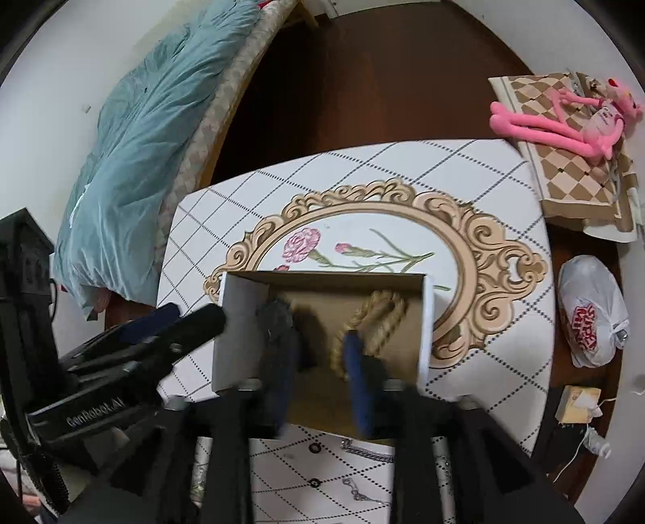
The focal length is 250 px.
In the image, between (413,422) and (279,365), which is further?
(279,365)

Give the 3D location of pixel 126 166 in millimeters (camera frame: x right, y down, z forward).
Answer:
(-383, -212, 344)

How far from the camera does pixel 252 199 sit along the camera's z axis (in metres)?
0.33

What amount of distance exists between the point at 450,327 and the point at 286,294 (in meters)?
0.17

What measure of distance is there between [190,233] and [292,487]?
1.350 ft

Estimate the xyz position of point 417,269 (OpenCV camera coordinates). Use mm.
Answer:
(90, -4, 222)

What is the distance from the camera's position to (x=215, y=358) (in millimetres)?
210

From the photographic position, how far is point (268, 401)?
0.239 ft

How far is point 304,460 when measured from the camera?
0.729 feet

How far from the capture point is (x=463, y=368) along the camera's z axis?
0.18 meters

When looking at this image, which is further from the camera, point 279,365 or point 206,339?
point 206,339

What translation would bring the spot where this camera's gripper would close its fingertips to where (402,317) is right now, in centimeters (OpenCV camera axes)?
(7.3, 0.3, 8.5)

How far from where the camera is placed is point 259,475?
9.40 inches

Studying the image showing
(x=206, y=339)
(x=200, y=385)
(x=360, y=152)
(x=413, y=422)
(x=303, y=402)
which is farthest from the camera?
(x=200, y=385)

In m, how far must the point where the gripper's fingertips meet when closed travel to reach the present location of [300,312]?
0.13

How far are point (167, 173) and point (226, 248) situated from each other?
0.921 ft

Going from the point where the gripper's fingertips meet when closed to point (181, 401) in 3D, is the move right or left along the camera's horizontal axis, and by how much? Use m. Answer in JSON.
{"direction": "left", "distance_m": 0.048}

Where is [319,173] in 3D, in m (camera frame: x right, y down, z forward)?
(-0.001, -0.125, 0.292)

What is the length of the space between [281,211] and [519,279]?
27.9cm

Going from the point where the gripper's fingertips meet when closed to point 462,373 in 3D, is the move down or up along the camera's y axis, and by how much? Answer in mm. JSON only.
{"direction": "down", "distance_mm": 52}

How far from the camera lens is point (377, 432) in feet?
0.20

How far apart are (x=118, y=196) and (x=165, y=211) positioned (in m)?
0.12

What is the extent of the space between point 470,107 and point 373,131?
0.41 m

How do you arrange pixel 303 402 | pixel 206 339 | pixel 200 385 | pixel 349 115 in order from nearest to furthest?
1. pixel 206 339
2. pixel 303 402
3. pixel 200 385
4. pixel 349 115

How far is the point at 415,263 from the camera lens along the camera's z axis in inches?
8.80

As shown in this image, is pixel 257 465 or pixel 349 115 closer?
pixel 257 465

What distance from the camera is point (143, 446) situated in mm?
43
